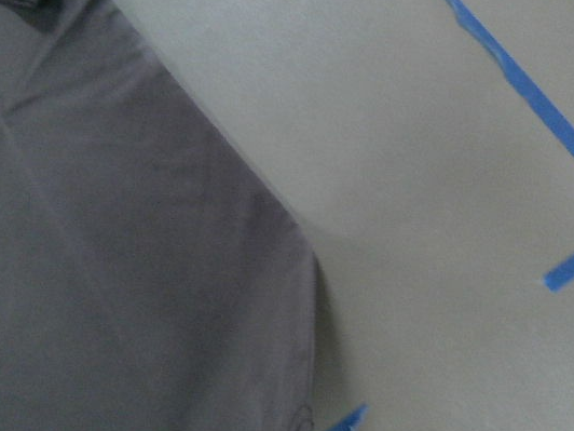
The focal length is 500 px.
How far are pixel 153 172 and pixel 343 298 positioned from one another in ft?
0.46

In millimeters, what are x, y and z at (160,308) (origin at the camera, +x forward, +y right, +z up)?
(299, -76, -56)

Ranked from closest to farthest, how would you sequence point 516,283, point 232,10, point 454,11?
point 516,283 < point 454,11 < point 232,10

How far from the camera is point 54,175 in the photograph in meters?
0.32

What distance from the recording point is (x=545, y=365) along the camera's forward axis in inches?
10.49

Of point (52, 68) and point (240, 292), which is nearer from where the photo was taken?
point (240, 292)

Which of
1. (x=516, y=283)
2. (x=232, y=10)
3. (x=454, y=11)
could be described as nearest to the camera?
(x=516, y=283)

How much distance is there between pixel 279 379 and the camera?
27.9 centimetres

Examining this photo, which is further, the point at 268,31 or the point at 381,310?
the point at 268,31

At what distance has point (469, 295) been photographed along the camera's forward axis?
27.6cm

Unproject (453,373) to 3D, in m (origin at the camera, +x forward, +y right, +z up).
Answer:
(0.272, 0.090, -0.085)

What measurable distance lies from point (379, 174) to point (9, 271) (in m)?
0.24

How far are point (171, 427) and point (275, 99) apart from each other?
20.4 centimetres

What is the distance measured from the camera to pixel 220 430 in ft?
0.93

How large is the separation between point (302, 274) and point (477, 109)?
137mm

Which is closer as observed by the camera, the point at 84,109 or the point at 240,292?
the point at 240,292

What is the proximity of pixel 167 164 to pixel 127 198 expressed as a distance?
0.108 ft

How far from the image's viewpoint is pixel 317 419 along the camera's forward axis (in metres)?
0.28

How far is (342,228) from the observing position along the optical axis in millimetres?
289

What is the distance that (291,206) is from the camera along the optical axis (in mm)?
295

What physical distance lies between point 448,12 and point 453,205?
113mm

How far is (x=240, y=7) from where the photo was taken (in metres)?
0.31

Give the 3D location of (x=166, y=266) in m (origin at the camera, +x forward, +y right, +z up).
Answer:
(0.301, -0.073, -0.031)
